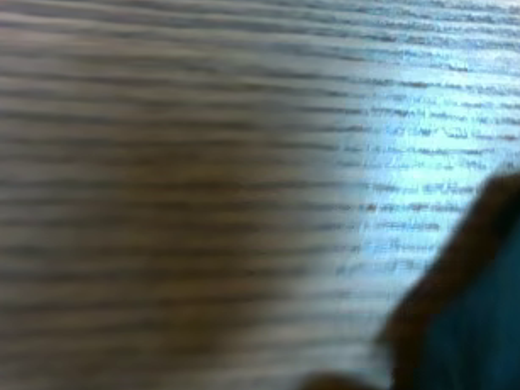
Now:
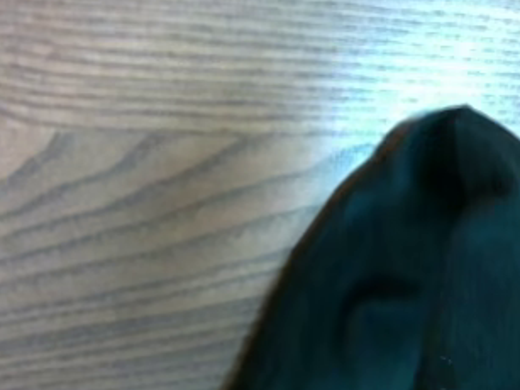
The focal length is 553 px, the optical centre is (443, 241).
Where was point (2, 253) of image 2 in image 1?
out of view
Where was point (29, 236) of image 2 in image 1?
out of view
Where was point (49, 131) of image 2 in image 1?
out of view
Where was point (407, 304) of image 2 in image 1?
out of view
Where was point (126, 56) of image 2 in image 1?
out of view
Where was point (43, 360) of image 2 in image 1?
out of view
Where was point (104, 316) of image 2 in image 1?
out of view
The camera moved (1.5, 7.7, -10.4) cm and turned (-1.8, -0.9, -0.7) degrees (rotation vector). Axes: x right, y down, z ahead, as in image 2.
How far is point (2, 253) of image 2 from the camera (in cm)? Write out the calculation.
In image 1: out of view, so can't triangulate
Estimated depth ≈ 20.1 cm
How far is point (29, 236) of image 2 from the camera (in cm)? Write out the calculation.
In image 1: out of view, so can't triangulate
Estimated depth ≈ 20.3 cm
